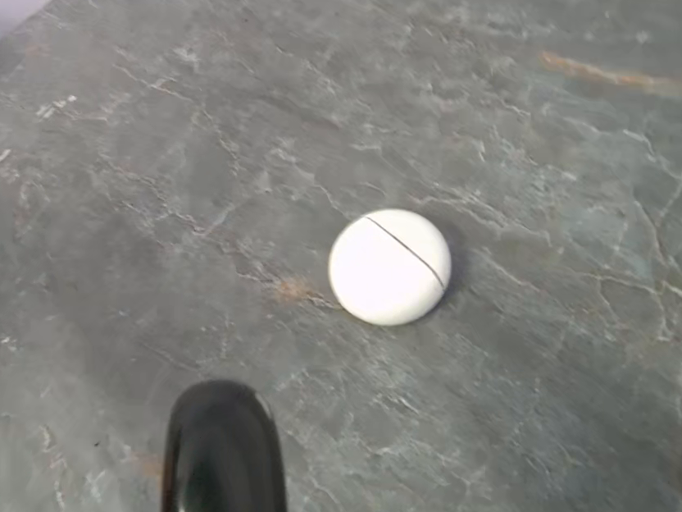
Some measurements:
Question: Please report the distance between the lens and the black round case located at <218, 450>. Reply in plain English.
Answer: 85 millimeters from the camera.

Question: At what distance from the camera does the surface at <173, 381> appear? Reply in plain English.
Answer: Somewhere near 256 millimeters.

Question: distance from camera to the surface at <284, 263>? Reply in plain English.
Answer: The camera is 276 millimeters from the surface at <284, 263>.

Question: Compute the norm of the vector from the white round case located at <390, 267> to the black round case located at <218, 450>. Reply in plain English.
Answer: My estimate is 161 millimeters.

